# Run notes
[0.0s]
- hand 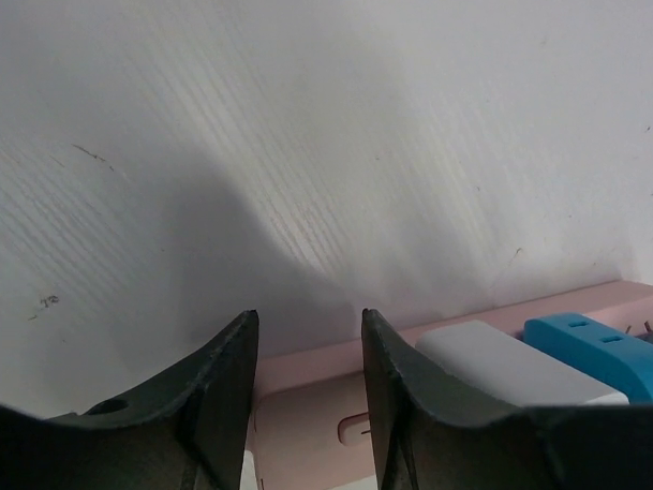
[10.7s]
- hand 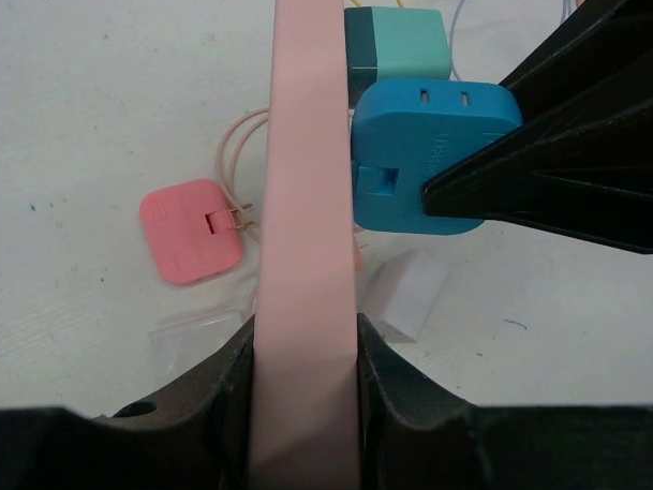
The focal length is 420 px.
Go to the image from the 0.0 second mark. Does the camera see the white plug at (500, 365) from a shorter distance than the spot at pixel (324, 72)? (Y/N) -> Y
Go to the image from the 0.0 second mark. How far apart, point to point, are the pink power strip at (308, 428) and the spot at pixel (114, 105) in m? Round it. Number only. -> 0.12
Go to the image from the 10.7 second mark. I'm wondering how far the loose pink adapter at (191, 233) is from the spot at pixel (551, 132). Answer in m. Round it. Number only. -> 0.22
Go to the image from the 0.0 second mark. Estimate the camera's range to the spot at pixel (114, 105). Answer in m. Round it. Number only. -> 0.13
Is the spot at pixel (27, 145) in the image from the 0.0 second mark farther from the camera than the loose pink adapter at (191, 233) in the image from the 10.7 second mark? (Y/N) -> N
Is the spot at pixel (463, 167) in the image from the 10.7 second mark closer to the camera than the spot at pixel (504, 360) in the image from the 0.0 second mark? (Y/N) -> N
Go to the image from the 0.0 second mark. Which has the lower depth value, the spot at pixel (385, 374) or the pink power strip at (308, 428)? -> spot at pixel (385, 374)
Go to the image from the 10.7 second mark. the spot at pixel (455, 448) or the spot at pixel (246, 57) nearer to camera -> spot at pixel (455, 448)
